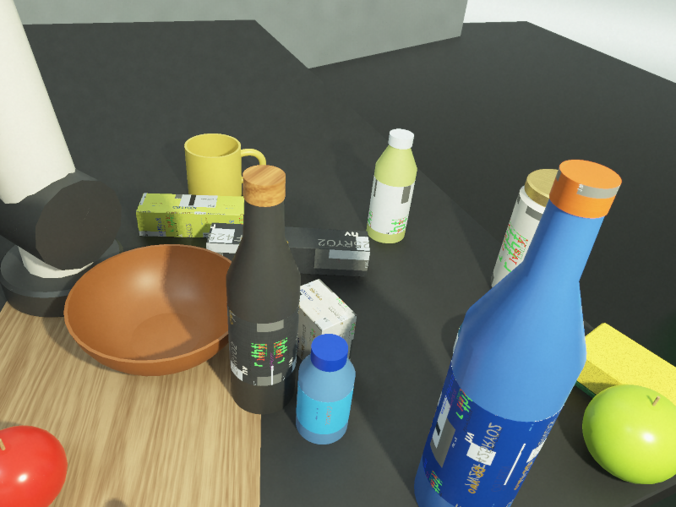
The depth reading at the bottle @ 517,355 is 311 mm.
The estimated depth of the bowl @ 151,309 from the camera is 585 mm.
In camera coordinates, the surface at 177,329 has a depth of 567 mm.
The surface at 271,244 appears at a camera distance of 402 mm.
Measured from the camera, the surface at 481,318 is 330 mm away.
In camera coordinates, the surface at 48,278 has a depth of 567 mm.
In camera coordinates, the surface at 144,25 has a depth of 1443 mm.
